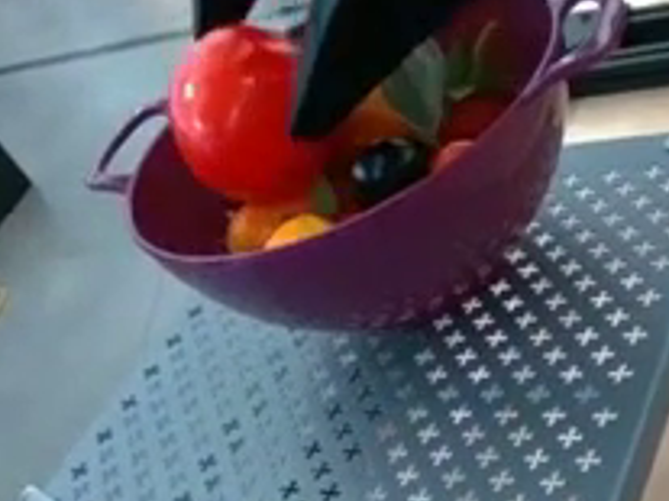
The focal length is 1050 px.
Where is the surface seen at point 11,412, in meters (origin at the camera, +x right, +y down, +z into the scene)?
(-0.715, 0.371, 2.476)

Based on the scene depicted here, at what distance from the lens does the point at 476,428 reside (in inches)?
11.91

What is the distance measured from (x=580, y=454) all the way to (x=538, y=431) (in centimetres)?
1.7

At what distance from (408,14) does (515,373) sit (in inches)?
4.28

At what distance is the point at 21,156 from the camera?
361.1 cm

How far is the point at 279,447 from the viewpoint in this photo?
1.110 ft

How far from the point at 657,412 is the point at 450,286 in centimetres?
7.3

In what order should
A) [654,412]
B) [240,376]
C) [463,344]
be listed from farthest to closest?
[240,376] > [463,344] > [654,412]

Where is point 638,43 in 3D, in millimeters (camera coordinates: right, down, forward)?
(204, -139, 700)

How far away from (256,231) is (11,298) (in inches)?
105.29

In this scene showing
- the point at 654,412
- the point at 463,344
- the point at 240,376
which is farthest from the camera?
the point at 240,376

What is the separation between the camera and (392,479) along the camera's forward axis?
30.2 cm

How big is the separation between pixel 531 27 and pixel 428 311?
0.321 ft

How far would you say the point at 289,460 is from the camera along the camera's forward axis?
1.087 feet

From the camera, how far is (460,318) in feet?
1.14

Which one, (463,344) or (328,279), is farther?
(463,344)

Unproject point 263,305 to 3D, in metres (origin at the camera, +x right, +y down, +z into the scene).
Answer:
(-0.020, 0.017, 0.314)

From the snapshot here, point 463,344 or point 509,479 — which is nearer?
point 509,479

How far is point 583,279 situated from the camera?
332 millimetres

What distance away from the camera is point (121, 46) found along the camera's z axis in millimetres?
3978

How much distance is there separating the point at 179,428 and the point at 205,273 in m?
0.09

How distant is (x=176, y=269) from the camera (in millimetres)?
315

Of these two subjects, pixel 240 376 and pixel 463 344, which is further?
pixel 240 376
